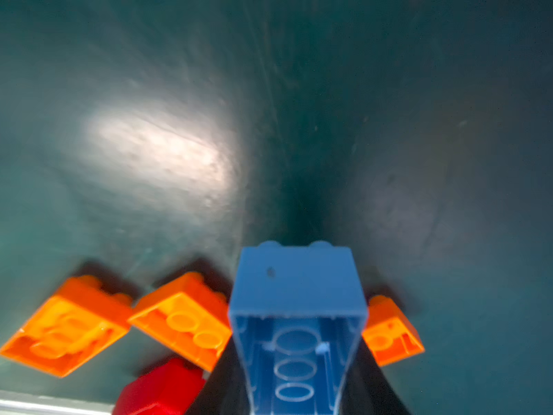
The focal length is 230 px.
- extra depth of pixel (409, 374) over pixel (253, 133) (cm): 9
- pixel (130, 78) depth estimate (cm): 7
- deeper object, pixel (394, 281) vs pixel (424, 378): pixel (424, 378)
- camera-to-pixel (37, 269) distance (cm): 11
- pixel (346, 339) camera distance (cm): 7
